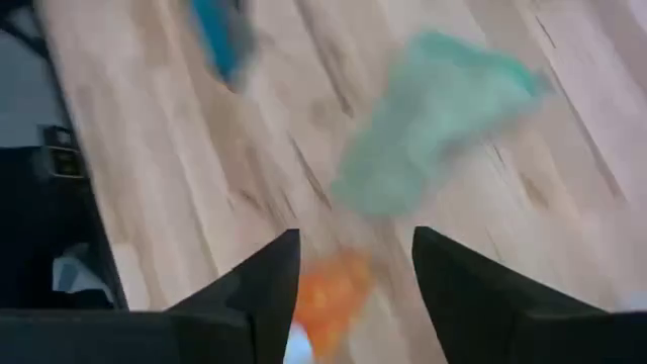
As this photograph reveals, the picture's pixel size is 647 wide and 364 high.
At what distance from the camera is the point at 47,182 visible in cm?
41.4

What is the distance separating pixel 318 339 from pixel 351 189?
171 millimetres

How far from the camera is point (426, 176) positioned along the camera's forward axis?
362 mm

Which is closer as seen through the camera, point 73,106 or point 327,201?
point 327,201

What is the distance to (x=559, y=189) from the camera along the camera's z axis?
1.092 ft

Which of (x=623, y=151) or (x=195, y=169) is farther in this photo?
(x=195, y=169)

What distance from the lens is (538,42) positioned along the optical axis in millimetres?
347

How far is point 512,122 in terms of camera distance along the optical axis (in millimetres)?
347

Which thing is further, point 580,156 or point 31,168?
point 31,168

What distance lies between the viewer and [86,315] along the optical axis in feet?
0.115

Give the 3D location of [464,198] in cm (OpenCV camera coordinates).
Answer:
(15.0, 1.5, 35.2)

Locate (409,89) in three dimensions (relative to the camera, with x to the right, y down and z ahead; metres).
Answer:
(0.096, -0.108, 0.371)

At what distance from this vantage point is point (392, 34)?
0.381 m

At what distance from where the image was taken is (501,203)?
0.344 m

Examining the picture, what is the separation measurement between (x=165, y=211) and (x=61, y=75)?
0.903ft

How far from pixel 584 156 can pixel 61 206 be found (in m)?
0.637

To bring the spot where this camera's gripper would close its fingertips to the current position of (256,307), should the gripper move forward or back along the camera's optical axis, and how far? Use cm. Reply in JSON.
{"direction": "back", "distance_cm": 5.0}

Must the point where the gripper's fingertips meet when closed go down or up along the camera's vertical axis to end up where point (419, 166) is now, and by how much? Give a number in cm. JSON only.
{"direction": "up", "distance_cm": 3.9}

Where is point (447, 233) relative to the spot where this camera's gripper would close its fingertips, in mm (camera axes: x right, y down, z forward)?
(122, 34, 244)

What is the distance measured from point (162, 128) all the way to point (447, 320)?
17.64 inches

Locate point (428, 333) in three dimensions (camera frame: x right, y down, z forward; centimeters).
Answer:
(11.1, 15.9, 34.9)

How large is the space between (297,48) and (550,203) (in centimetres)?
33.4

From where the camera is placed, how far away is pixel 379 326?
36.0cm

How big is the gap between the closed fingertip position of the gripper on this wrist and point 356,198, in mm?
269

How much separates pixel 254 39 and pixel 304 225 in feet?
0.808
